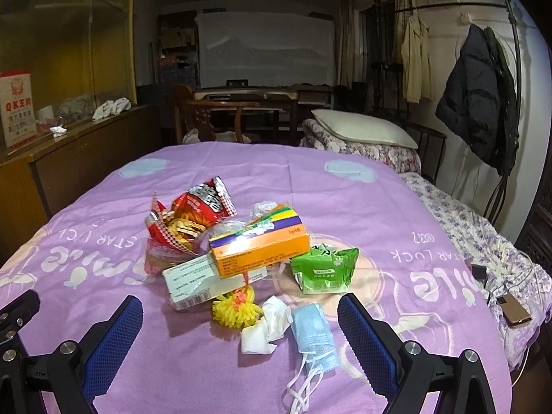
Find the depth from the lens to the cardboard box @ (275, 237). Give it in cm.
approx. 24.4 centimeters
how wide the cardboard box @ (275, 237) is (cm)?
approx. 4.7 centimeters
